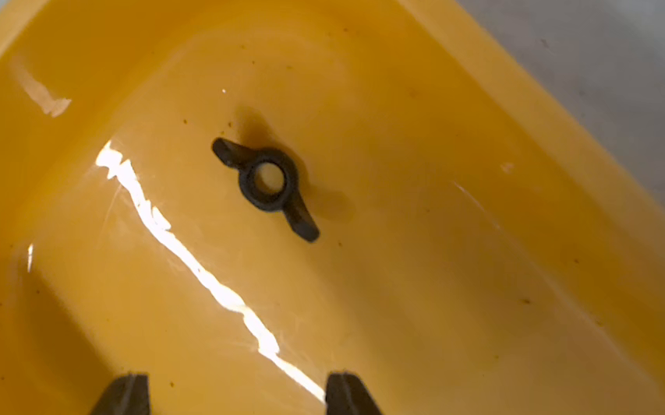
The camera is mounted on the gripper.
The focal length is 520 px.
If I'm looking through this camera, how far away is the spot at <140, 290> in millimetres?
159 millimeters
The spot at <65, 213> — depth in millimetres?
152 millimeters
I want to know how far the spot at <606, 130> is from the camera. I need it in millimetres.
146 millimeters
